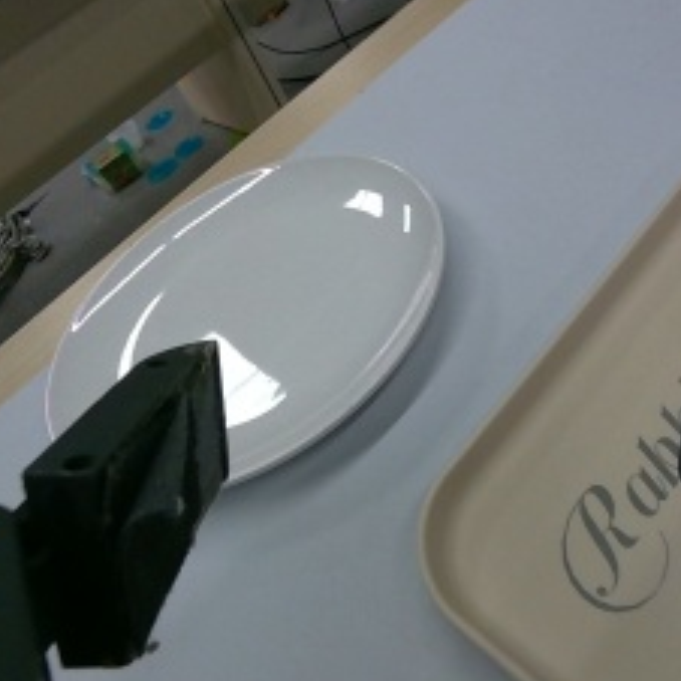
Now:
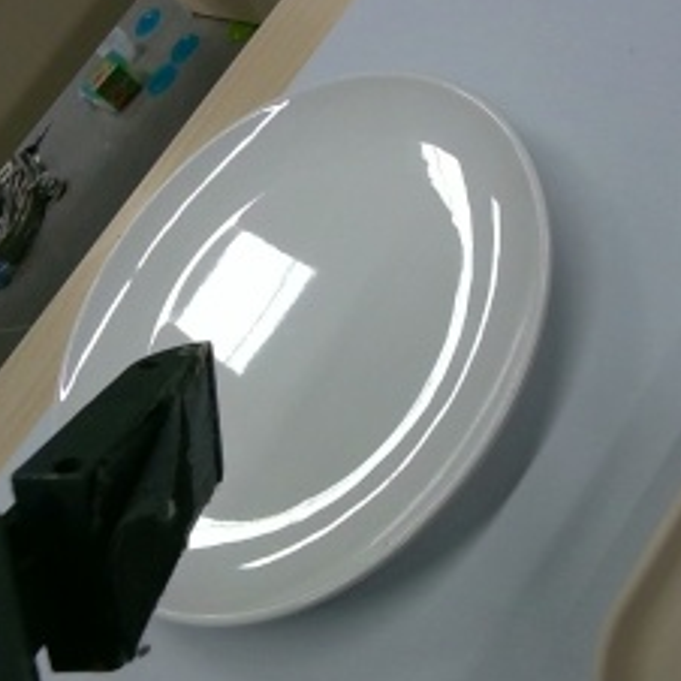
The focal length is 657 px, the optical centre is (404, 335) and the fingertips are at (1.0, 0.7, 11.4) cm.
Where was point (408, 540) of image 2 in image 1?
[306, 444]
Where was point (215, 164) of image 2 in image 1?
[211, 206]
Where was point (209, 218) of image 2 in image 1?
[196, 247]
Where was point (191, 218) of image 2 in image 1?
[179, 247]
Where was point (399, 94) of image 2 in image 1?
[359, 169]
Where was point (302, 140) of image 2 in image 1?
[284, 194]
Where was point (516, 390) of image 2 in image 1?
[403, 345]
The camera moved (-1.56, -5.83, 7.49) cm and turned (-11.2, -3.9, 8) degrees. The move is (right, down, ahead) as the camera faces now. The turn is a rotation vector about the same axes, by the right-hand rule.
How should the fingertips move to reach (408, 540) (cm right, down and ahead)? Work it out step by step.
In image 1: (306, 444)
Lens distortion: small
Without the rotation = (306, 444) rotated by (11.2, 3.9, -8) degrees = (359, 324)
Shift in y = 324 − 540 = -216 px
Pixels from centre = 324 − 335 = -11 px
Depth = (focal length × move down − pixels from centre × move ahead) ÷ shift = (657 × (-5.83) − (-11) × 7.49) ÷ (-216) = (-3830.31 − (-82.39)) ÷ (-216) = -3747.92 ÷ (-216) = 17.4 cm
Right of the camera = (x − centre x) × depth ÷ focal length = (408 − 404) × 17.4 ÷ 657 = 0.1 cm
Down from the camera = (y − centre y) × depth ÷ focal length = (540 − 335) × 17.4 ÷ 657 = 5.4 cm
Offset = (right, down, depth) − fingertips = (0.1, 5.4, 17.4) − (1.0, 0.7, 11.4) = (-0.9, 4.7, 6.0) cm
Is that point where the fingertips would close? no
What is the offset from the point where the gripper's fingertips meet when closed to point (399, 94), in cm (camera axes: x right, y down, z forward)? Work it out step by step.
In image 1: (359, 169)
Lens distortion: small
Without the rotation = (359, 169) rotated by (11.2, 3.9, -8) degrees = (369, 30)
Shift in y = 30 − 94 = -64 px
Pixels from centre = 30 − 335 = -305 px
Depth = (focal length × move down − pixels from centre × move ahead) ÷ shift = (657 × (-5.83) − (-305) × 7.49) ÷ (-64) = (-3830.31 − (-2284.45)) ÷ (-64) = -1545.86 ÷ (-64) = 24.2 cm
Right of the camera = (x − centre x) × depth ÷ focal length = (399 − 404) × 24.2 ÷ 657 = -0.2 cm
Down from the camera = (y − centre y) × depth ÷ focal length = (94 − 335) × 24.2 ÷ 657 = -8.9 cm
Offset = (right, down, depth) − fingertips = (-0.2, -8.9, 24.2) − (1.0, 0.7, 11.4) = (-1.2, -9.6, 12.8) cm
Is that point where the fingertips would close? no
